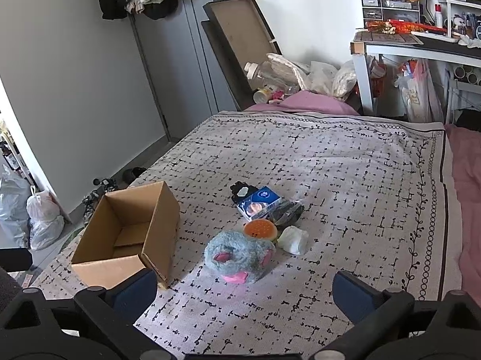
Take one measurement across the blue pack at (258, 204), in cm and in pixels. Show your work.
True size: about 7.4 cm
Opposite edges: (243, 215), (275, 193)
Apparent size = sqrt((275 - 243)^2 + (215 - 193)^2) = 39 px
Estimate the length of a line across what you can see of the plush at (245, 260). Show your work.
True size: about 9.5 cm
Opposite edges: (205, 249), (267, 266)
Apparent size = sqrt((267 - 205)^2 + (266 - 249)^2) = 64 px
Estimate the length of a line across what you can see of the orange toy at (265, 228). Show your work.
True size: about 5.7 cm
Opposite edges: (245, 225), (277, 231)
Apparent size = sqrt((277 - 245)^2 + (231 - 225)^2) = 33 px
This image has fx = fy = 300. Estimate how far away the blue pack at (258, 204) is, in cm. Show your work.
Distance from the camera = focal length * true size / apparent size = 300 * 7.4 / 39 = 56.9 cm
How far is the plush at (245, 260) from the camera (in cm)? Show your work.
Distance from the camera = focal length * true size / apparent size = 300 * 9.5 / 64 = 44.5 cm
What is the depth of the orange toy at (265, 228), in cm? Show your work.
Distance from the camera = focal length * true size / apparent size = 300 * 5.7 / 33 = 51.8 cm
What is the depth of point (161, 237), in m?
0.495
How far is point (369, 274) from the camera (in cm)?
40.8
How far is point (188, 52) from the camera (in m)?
1.535
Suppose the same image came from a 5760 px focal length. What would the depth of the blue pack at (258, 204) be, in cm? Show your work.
Distance from the camera = focal length * true size / apparent size = 5760 * 7.4 / 39 = 1092.9 cm
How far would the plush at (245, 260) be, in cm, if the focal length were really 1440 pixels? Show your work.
Distance from the camera = focal length * true size / apparent size = 1440 * 9.5 / 64 = 213.8 cm
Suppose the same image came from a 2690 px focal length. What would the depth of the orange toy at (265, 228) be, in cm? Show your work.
Distance from the camera = focal length * true size / apparent size = 2690 * 5.7 / 33 = 464.6 cm
